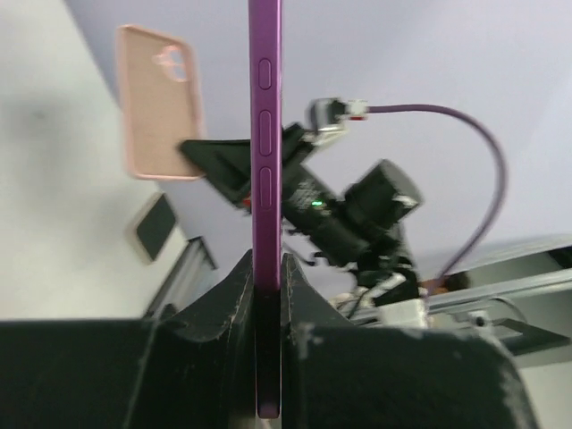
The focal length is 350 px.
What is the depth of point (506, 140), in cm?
70.8
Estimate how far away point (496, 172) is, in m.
0.745
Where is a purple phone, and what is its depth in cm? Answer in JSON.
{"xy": [266, 33], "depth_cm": 8.6}
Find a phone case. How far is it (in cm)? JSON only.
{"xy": [162, 105], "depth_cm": 33.7}
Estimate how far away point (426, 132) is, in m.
0.701
